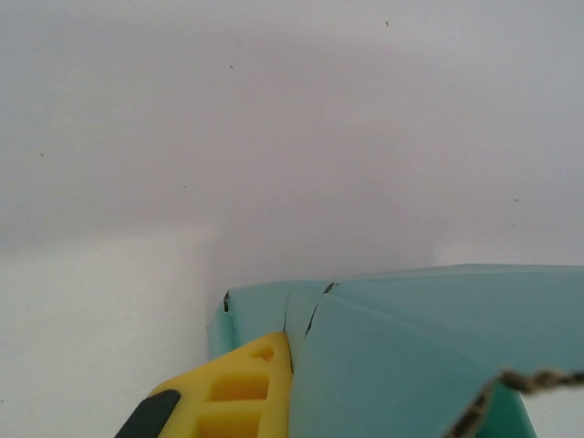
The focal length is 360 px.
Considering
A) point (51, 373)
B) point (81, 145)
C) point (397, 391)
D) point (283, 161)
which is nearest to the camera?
point (397, 391)

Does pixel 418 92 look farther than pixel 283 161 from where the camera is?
Yes

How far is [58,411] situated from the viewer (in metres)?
0.157

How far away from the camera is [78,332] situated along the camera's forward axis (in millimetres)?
166

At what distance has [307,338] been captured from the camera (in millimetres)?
83

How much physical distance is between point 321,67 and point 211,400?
9.13 inches

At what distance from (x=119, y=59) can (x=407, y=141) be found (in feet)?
0.640

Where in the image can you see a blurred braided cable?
[538,376]

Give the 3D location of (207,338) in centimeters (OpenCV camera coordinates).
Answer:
(-4.2, 6.2, 18.5)

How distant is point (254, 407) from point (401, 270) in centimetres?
19.3

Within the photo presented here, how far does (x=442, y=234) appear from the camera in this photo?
0.253 meters

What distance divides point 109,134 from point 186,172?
44mm

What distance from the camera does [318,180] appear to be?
0.228 m

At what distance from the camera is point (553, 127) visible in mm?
326

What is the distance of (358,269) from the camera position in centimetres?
22.4

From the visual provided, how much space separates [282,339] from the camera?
0.283 ft

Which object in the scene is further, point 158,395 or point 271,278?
point 271,278

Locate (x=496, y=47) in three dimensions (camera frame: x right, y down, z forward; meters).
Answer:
(0.189, -0.156, 0.323)
